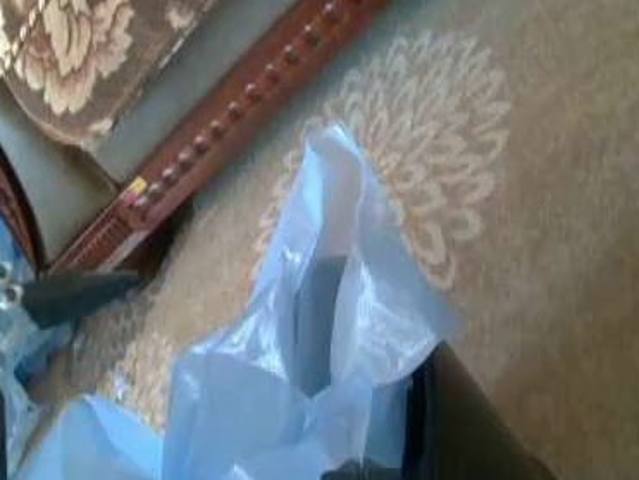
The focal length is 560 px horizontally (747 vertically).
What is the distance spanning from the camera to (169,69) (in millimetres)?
855

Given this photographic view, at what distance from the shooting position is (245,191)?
1.037 metres

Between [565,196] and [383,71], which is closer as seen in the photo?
[565,196]

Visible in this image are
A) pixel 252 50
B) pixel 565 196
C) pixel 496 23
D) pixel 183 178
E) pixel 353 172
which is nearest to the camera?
pixel 353 172

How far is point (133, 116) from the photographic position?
2.962 feet

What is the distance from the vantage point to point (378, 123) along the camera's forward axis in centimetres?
85.7

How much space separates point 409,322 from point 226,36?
68.0cm

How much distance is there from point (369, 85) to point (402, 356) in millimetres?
716

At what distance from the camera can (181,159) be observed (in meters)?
0.956

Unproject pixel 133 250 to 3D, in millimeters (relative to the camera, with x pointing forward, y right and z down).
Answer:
(1090, -361, 17)

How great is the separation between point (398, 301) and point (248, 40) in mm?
675

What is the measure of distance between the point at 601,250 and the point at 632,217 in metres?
0.035

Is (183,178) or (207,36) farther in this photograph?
(183,178)

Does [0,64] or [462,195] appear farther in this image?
[0,64]

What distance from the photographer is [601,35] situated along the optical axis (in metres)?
0.649

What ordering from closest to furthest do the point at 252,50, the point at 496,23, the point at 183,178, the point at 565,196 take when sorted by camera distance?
the point at 565,196 < the point at 496,23 < the point at 252,50 < the point at 183,178

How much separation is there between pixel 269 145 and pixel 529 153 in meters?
0.526

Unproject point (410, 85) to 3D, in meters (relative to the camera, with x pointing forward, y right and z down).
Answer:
(0.847, 0.135, -0.171)

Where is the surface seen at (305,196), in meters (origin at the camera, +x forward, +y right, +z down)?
(0.348, -0.009, -0.019)

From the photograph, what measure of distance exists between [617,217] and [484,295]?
0.139m

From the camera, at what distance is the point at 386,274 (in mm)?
269

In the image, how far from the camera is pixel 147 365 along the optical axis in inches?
39.27

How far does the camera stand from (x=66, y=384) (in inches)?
46.65
